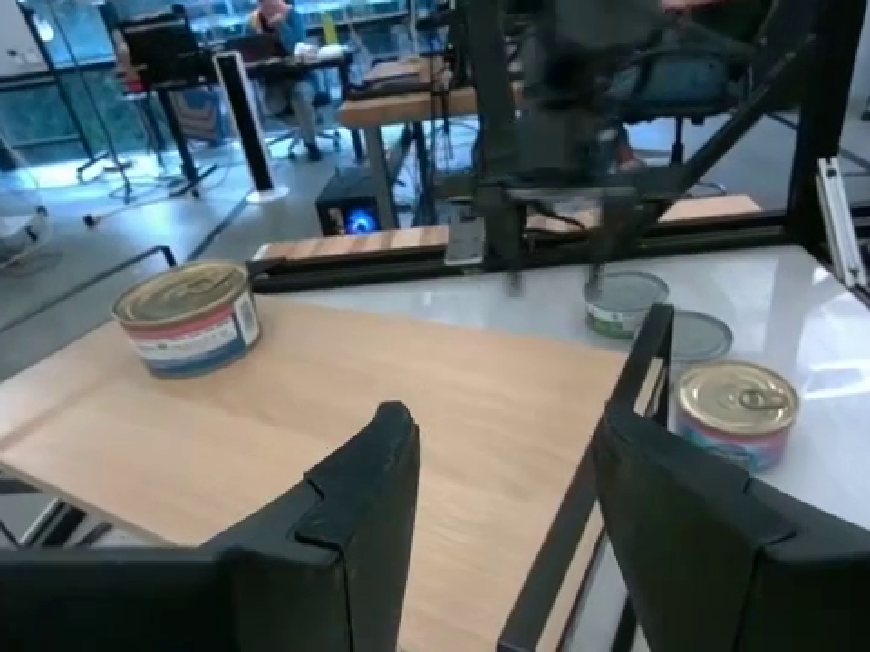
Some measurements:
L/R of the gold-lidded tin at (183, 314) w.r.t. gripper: left
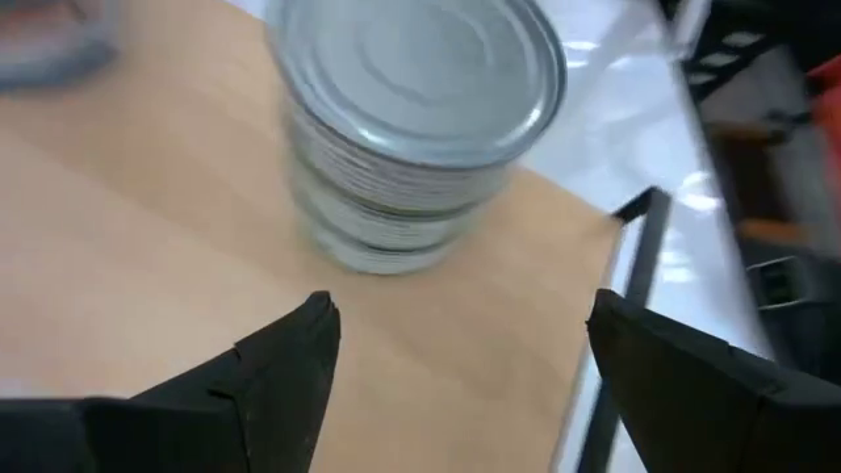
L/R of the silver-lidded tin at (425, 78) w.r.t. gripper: left
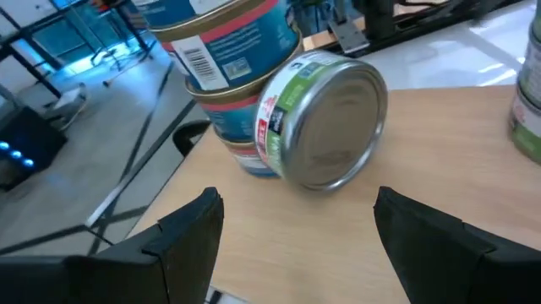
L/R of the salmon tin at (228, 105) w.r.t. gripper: left
